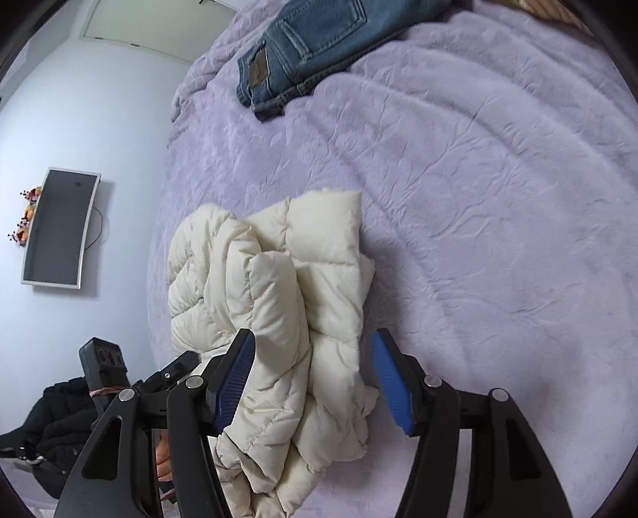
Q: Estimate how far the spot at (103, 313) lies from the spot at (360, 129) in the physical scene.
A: 1614 millimeters
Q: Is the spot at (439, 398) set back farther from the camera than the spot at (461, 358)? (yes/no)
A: no
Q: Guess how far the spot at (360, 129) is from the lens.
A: 229 millimeters
